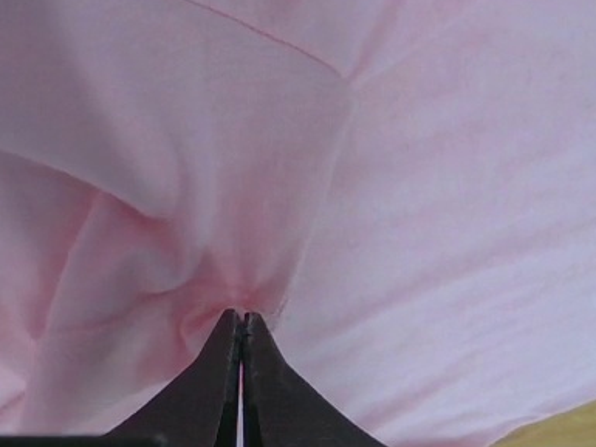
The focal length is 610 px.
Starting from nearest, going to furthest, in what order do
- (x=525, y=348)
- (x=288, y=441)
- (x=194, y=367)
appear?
1. (x=288, y=441)
2. (x=194, y=367)
3. (x=525, y=348)

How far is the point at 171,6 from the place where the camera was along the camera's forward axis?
0.121 m

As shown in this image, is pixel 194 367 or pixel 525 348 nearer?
pixel 194 367

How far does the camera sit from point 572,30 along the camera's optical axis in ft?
0.504

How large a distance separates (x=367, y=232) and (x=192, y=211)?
0.052 metres

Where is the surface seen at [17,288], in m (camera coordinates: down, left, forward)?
(0.017, 0.073, 0.150)

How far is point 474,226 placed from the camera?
18.7 centimetres

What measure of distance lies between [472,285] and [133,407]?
0.383ft

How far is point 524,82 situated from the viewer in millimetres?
159

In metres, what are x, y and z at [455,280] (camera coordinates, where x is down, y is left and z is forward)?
(0.019, -0.051, 0.201)

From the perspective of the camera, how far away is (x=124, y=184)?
14.0cm

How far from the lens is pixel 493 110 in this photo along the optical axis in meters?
0.162

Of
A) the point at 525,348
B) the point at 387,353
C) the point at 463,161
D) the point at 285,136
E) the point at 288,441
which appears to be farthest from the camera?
the point at 525,348

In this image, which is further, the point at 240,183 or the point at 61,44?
the point at 240,183

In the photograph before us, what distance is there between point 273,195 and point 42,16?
0.224 ft

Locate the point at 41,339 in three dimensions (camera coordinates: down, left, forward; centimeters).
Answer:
(3.2, 7.1, 16.1)

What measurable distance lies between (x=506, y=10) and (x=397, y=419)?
163 millimetres

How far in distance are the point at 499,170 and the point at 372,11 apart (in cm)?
6.6

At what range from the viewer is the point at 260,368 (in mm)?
104

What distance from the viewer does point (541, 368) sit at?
0.253 meters

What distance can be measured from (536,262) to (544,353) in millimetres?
59

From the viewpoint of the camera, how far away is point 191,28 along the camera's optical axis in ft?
0.410

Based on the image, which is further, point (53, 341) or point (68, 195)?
point (53, 341)
